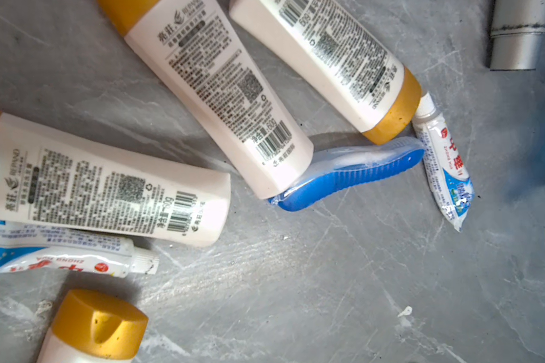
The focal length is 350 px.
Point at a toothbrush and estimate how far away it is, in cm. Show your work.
Position in the image: (347, 170)
Edge pixels: (337, 147), (351, 186)
Size in pixels = √((351 − 337)² + (186 − 147)²) = 41 px
True size ≈ 2.4 cm
Depth = focal length × true size / size in pixels = 350 × 2.4 / 41 = 20.5 cm
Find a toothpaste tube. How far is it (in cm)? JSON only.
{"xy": [30, 249], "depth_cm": 15.1}
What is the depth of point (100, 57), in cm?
16.3
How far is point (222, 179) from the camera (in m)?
0.170
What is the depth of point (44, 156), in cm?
14.0
